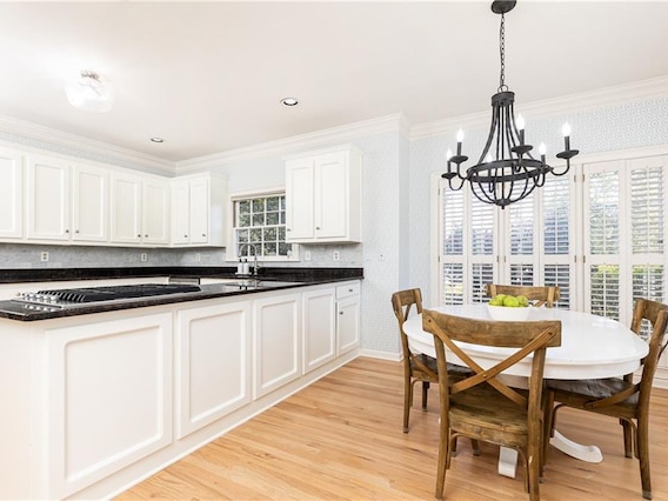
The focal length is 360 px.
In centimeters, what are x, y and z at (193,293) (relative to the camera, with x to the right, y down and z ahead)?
(-80, 25, 204)

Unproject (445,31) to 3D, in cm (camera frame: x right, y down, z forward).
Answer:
(74, -146, 238)

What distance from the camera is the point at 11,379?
143 centimetres

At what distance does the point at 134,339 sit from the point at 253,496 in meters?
0.93

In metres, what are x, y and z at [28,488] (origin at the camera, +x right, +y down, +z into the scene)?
(-1.20, 0.93, 1.40)

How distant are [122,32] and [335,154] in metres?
2.11

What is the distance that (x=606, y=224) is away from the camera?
3239mm

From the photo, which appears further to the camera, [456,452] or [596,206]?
[596,206]

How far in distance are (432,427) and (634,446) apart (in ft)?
3.61

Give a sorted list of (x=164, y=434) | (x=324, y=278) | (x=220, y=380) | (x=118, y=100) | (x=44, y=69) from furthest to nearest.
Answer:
(x=324, y=278), (x=118, y=100), (x=44, y=69), (x=220, y=380), (x=164, y=434)

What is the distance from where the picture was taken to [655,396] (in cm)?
286

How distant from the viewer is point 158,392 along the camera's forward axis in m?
1.82

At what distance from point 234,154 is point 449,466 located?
4.51m

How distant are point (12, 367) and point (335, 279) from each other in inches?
104

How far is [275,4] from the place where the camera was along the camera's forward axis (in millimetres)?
2116

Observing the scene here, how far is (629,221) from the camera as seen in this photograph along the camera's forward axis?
3.16 m

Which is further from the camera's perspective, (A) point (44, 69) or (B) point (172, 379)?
(A) point (44, 69)

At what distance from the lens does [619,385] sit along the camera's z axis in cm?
187

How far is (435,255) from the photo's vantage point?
3.98 metres

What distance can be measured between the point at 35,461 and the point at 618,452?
2867 millimetres

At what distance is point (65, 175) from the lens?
13.1 ft

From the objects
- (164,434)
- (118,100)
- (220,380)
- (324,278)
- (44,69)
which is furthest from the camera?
(324,278)

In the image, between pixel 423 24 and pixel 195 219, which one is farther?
pixel 195 219
